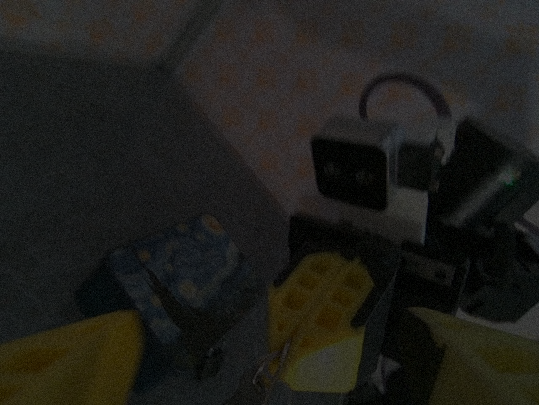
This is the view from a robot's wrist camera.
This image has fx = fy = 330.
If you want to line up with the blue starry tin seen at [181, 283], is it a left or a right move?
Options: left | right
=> left
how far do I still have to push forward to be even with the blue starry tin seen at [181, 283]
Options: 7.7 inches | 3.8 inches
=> 7.7 inches
